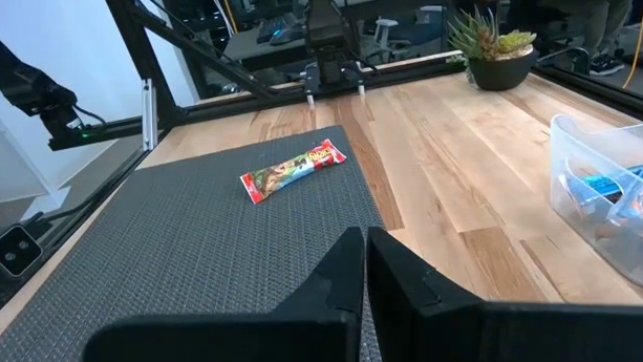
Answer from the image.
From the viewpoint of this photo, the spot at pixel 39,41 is 2.625 m away.
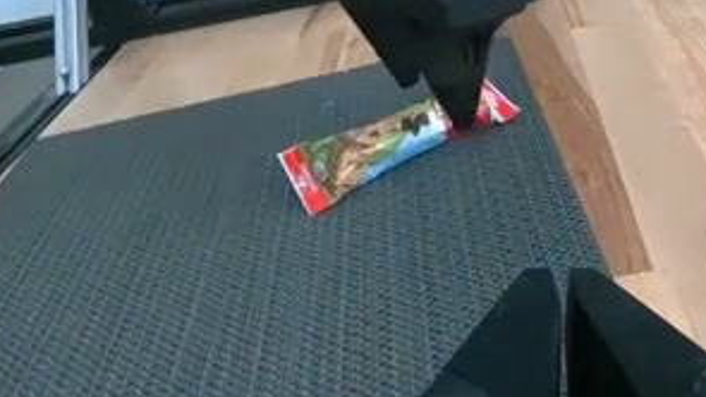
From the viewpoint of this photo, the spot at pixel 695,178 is 0.356 m away.
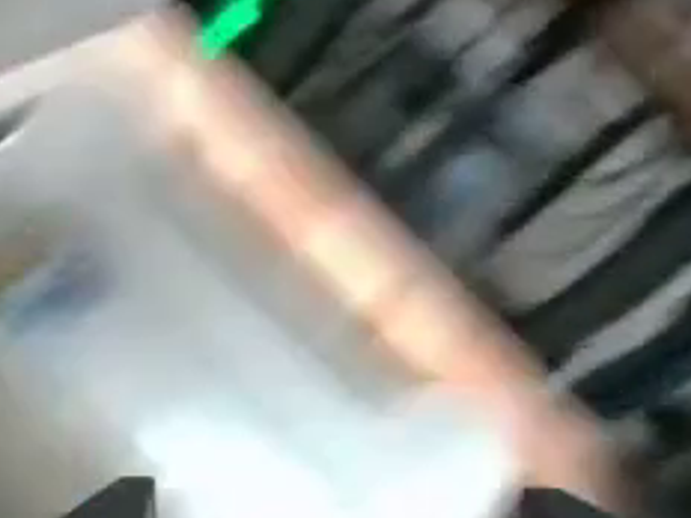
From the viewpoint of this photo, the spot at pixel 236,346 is 0.323 m away.
